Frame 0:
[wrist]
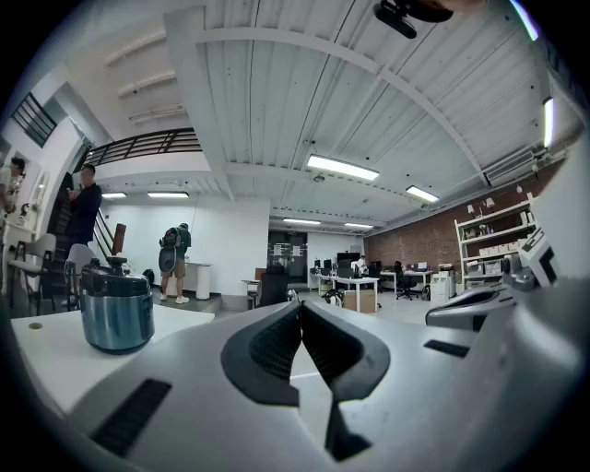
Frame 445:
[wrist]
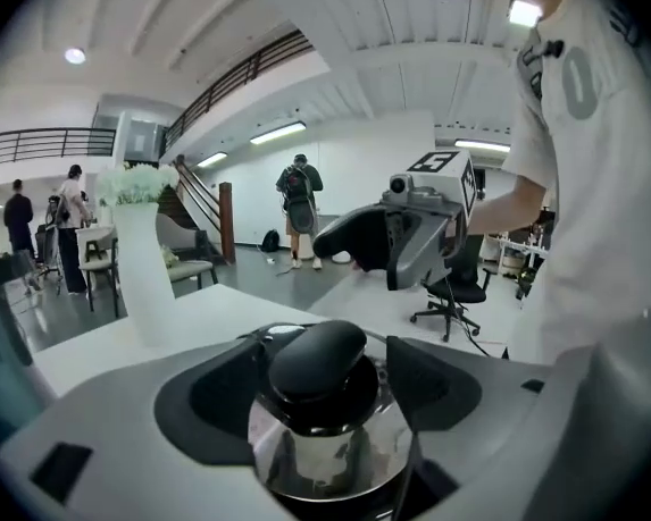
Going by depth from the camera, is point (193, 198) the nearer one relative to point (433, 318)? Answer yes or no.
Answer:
no
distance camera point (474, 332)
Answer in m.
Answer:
1.23 m
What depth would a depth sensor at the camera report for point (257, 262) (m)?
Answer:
2.70 m
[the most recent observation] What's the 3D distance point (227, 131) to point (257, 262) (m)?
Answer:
2.55 m
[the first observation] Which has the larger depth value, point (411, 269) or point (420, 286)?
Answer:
point (411, 269)
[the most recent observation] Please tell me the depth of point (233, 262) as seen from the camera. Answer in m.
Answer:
2.59 m
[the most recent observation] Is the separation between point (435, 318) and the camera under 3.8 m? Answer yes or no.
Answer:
yes
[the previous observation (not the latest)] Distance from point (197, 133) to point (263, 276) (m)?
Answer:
2.42 m
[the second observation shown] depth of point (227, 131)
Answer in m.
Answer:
2.48 m
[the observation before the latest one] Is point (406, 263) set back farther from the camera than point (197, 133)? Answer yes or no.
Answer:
yes
